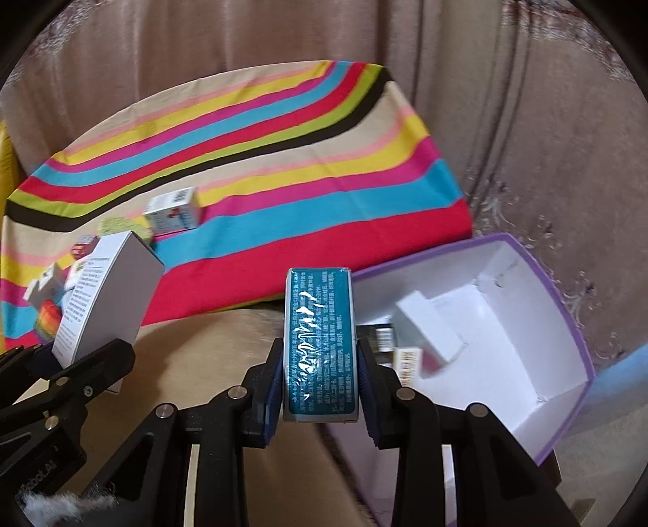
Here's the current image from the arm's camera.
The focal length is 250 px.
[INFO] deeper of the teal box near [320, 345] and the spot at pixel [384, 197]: The spot at pixel [384, 197]
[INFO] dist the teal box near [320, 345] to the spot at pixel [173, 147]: 60 cm
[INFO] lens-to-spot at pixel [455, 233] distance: 28 cm
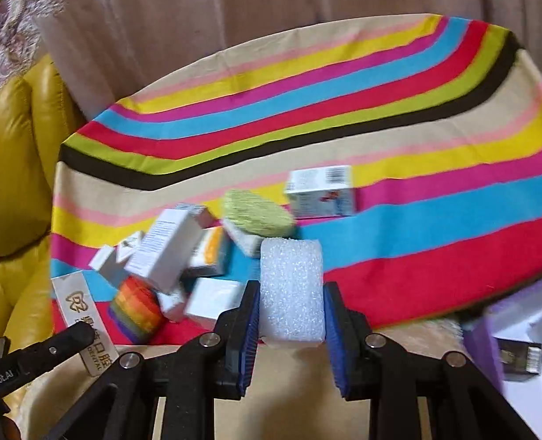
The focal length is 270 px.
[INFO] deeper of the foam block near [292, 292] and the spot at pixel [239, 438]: The spot at pixel [239, 438]
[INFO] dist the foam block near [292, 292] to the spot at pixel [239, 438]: 15 cm
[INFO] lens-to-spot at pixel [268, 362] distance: 20 cm
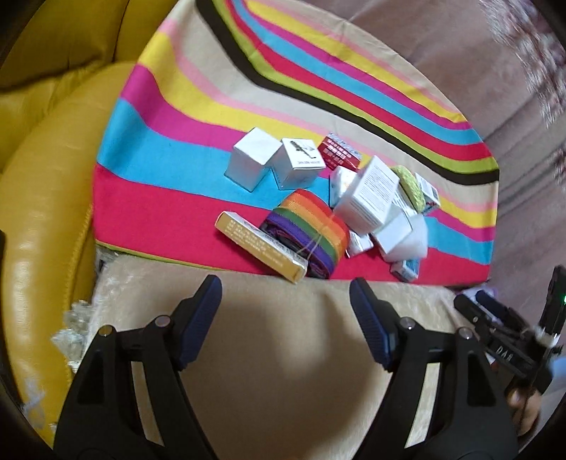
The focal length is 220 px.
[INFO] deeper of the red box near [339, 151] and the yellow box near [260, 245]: The red box
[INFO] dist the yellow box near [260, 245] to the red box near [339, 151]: 16 cm
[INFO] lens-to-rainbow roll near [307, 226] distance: 18 cm
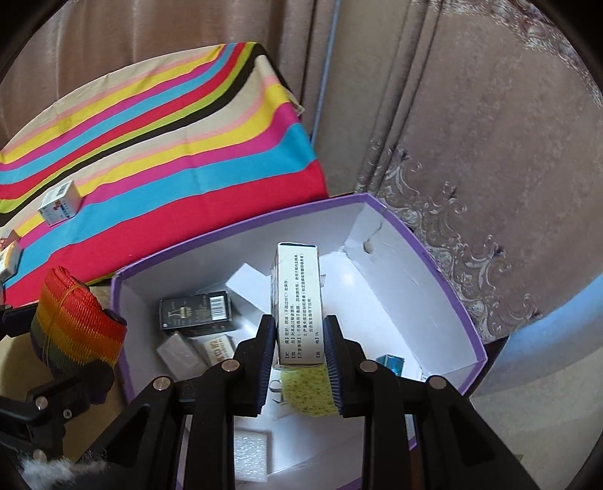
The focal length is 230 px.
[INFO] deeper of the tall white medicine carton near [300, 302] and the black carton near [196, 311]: The black carton
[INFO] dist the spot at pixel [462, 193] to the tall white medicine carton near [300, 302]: 81 cm
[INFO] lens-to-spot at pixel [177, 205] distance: 24 cm
